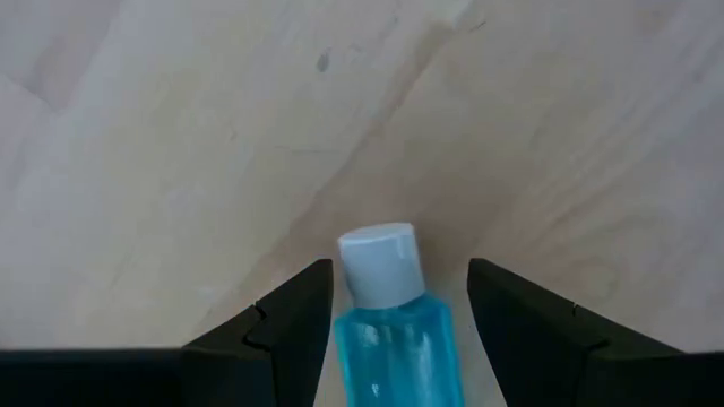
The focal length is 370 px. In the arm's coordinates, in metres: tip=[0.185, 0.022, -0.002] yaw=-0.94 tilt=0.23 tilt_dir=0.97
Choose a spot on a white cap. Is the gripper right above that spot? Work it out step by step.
White cap: at (379, 262)
Going straight down, the gripper lands at: (398, 270)
Offset right in the image ≈ -0.006 m
Offset up in the image ≈ 0.003 m
Image right, in the arm's axes = (cos(yaw), sin(yaw)) = (cos(-0.94), sin(-0.94)) = (0.590, -0.808)
Image up, in the arm's axes = (-sin(yaw), cos(yaw)) = (0.808, 0.590)
Move = offset right × image right + offset up × image up = -0.006 × (0.590, -0.808) + 0.003 × (0.808, 0.590) = (-0.001, 0.007) m
New position = tip + move = (0.185, 0.022) + (-0.001, 0.007) = (0.184, 0.029) m
Length of the move = √((-0.001)² + 0.007²) = 0.007 m
Lined up (within 0.02 m)? 0.007 < 0.02, so yes
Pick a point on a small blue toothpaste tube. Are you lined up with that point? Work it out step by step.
Small blue toothpaste tube: at (394, 338)
Going straight down, the gripper lands at: (398, 270)
Offset right in the image ≈ -0.002 m
Offset up in the image ≈ -0.020 m
Image right, in the arm's axes = (cos(yaw), sin(yaw)) = (cos(-0.94), sin(-0.94)) = (0.590, -0.808)
Image up, in the arm's axes = (-sin(yaw), cos(yaw)) = (0.808, 0.590)
Move = offset right × image right + offset up × image up = -0.002 × (0.590, -0.808) + (-0.020) × (0.808, 0.590) = (-0.017, -0.010) m
New position = tip + move = (0.185, 0.022) + (-0.017, -0.010) = (0.168, 0.012) m
Length of the move = √((-0.017)² + (-0.010)²) = 0.01972 m
Lined up (within 0.02 m)? 0.01972 < 0.02, so yes
